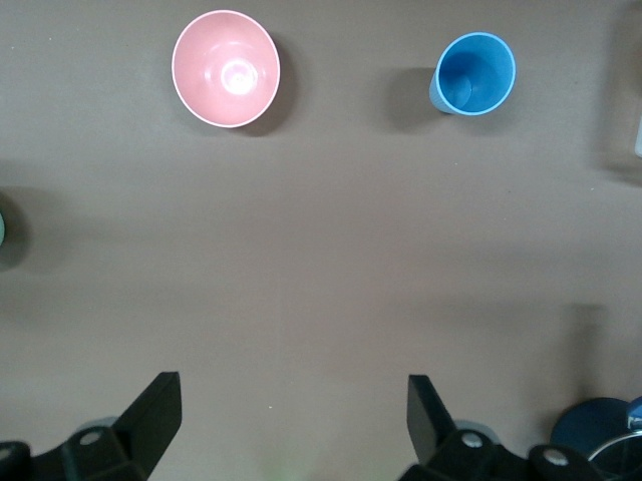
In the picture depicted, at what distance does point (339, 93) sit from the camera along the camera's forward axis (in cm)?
52.0

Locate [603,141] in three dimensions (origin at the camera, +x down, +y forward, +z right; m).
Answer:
(-0.134, 0.511, 0.372)

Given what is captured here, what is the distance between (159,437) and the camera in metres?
0.13

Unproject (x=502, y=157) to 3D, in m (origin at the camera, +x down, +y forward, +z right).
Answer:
(-0.115, 0.524, 0.242)

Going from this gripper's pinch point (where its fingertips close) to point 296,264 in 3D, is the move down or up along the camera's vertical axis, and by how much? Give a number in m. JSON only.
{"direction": "up", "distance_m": 0.027}

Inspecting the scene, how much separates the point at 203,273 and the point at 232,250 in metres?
0.06

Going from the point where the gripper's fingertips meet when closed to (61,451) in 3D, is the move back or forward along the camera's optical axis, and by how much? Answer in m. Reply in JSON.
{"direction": "back", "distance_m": 0.063}

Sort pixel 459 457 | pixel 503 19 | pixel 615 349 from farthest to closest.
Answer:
pixel 615 349, pixel 503 19, pixel 459 457

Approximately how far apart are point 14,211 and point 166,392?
0.62 metres

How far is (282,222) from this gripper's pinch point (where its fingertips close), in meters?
0.41

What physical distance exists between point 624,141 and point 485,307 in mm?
286

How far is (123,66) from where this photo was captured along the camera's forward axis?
53.1cm

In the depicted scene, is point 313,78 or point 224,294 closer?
point 313,78

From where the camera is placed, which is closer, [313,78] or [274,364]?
[313,78]

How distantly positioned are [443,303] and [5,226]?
0.68 meters

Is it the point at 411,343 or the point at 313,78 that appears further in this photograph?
the point at 411,343

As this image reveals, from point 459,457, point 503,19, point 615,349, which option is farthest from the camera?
point 615,349

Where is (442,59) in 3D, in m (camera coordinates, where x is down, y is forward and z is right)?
(-0.213, 0.450, 0.139)

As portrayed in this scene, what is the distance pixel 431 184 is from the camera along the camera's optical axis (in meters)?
0.54

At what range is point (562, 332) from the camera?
57.1 centimetres

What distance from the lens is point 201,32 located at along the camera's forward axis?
47.7 cm

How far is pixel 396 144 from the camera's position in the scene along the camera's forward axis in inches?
20.85

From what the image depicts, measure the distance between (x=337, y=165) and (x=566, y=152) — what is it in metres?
0.31

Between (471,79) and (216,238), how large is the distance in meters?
0.41

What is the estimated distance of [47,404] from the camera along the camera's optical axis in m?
0.66

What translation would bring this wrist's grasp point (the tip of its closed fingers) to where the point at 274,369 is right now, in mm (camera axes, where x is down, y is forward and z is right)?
(142, 452, -67)

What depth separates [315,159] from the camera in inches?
21.29
